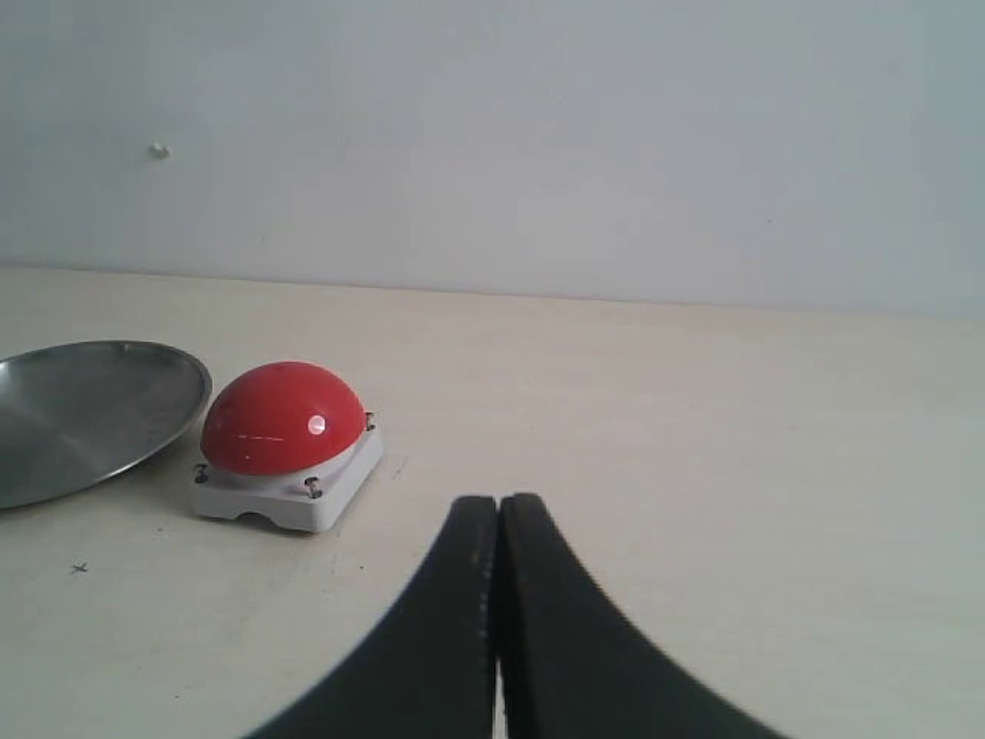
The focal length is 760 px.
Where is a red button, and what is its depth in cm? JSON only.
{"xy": [283, 419], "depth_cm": 40.6}
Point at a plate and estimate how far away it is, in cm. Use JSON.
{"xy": [93, 408], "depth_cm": 53.7}
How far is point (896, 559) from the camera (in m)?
0.390
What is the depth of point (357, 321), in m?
0.663
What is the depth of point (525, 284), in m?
0.698
